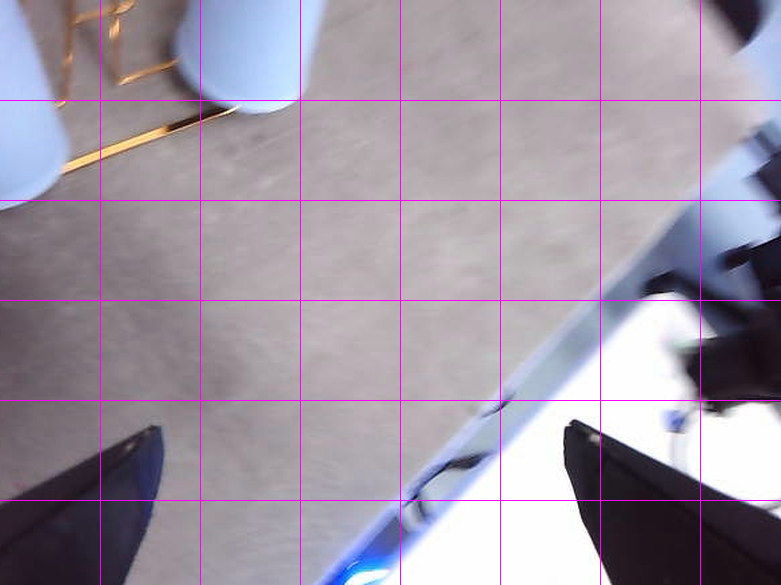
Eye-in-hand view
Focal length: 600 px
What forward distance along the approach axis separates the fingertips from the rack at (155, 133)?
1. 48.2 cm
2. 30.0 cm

2.

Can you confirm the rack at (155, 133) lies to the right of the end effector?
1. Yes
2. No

2.

